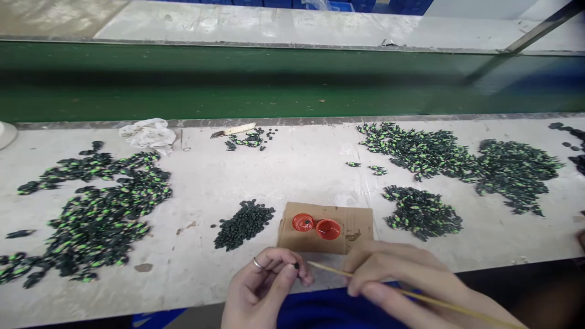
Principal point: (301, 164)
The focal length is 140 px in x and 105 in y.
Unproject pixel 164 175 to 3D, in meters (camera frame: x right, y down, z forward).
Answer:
(-0.264, 0.029, 0.273)

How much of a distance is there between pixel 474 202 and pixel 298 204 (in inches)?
14.42

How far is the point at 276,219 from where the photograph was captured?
0.256 meters

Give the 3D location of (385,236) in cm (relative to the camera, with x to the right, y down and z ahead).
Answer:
(15.2, 17.0, 25.5)

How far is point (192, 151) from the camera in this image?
302mm

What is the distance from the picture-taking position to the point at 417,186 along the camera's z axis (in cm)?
30.3

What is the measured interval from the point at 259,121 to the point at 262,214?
0.273m

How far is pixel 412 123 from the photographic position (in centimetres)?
36.9

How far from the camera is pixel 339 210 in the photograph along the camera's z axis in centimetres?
26.6

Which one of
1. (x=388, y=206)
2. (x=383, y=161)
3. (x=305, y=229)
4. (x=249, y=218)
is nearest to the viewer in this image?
(x=305, y=229)

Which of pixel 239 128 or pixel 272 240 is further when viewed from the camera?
pixel 239 128

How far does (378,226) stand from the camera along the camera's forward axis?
262 millimetres

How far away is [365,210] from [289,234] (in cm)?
15.0

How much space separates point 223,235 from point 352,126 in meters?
0.402

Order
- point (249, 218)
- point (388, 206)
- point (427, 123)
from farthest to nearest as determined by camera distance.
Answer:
point (427, 123)
point (388, 206)
point (249, 218)

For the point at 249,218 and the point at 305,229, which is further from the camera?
the point at 249,218

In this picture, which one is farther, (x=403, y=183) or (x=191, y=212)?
(x=403, y=183)

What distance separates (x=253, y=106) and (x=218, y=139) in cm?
15.3

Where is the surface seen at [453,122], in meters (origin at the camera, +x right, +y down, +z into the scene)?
(0.414, -0.148, 0.382)

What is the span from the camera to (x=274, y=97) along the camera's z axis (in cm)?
38.8

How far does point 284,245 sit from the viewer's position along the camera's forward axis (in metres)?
0.237

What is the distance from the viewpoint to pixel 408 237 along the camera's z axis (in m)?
0.255

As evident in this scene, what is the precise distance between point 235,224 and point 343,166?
248 mm
